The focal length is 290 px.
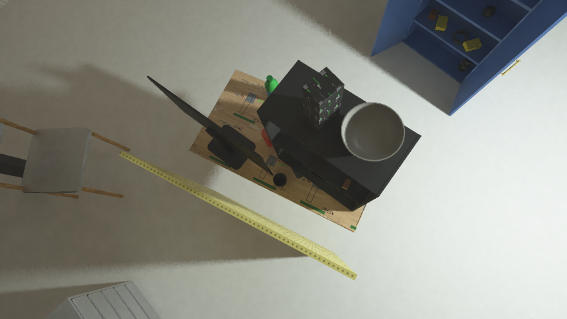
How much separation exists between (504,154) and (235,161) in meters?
1.916

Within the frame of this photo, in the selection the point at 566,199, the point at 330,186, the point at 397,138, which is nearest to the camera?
the point at 397,138

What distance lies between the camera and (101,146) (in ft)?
8.001

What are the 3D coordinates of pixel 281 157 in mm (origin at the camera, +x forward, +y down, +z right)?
(1492, -8, -8)

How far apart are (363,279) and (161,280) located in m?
1.435

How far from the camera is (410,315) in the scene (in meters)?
1.913

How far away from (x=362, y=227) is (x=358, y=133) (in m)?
1.371

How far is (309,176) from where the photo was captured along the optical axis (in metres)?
1.455

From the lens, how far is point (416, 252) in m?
2.002

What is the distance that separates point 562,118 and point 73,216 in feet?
12.283

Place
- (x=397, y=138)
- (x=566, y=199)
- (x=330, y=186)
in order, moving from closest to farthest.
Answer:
(x=397, y=138) < (x=330, y=186) < (x=566, y=199)

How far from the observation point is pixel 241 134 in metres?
1.546

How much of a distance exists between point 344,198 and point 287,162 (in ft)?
1.083

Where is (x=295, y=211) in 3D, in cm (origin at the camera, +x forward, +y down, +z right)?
(215.0, 37.7, 9.0)

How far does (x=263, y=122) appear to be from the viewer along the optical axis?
3.304 ft

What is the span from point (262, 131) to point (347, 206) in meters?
0.539

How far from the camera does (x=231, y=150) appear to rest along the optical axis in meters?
1.495

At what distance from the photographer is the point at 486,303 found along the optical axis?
188.7cm

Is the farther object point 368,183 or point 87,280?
point 87,280

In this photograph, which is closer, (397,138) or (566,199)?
(397,138)

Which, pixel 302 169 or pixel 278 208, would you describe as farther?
pixel 278 208

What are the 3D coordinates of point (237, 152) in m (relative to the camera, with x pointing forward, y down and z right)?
(1.524, -0.038, -0.238)

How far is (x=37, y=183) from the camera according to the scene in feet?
6.247
